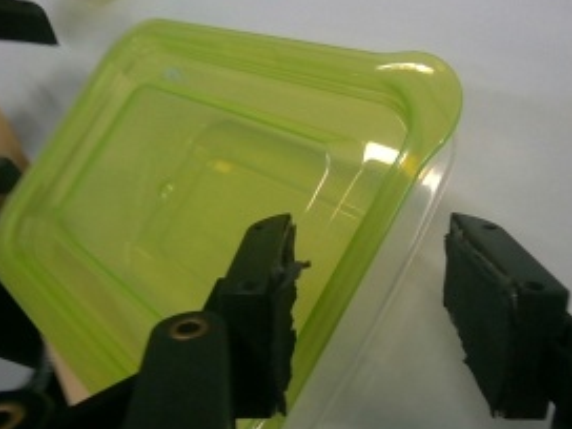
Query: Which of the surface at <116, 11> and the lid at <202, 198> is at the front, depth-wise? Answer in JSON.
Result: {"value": "lid at <202, 198>"}
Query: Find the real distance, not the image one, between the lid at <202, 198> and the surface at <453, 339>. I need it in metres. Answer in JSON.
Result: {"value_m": 0.120}
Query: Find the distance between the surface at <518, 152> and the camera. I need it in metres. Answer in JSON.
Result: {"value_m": 0.138}
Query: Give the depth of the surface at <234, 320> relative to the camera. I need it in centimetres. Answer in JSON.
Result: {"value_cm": 7.4}
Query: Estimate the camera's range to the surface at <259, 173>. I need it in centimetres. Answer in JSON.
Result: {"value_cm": 19.0}
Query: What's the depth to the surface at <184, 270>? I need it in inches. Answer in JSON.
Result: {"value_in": 7.6}
